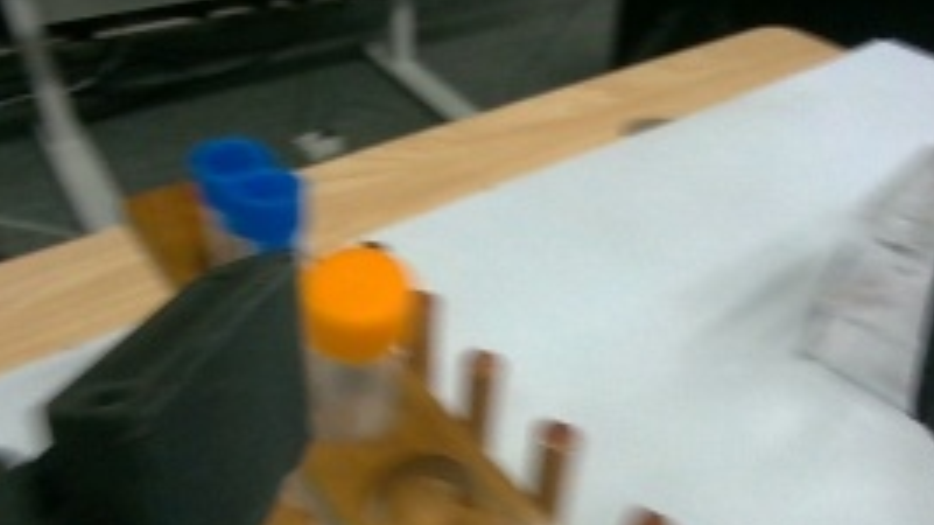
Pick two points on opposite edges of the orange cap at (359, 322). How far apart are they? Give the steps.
Real size ~ 2.1 cm
Edge pixels: (353, 251), (363, 362)
Apparent size = sqrt((363 - 353)**2 + (362 - 251)**2) = 111 px
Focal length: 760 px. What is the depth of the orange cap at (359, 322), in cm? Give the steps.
Depth = focal length * real size / apparent size = 760 * 2.1 / 111 = 14.4 cm
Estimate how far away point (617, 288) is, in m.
0.342
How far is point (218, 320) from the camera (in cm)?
7.7
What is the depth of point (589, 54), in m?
2.076
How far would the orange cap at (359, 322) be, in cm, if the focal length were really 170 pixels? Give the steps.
Depth = focal length * real size / apparent size = 170 * 2.1 / 111 = 3.2 cm
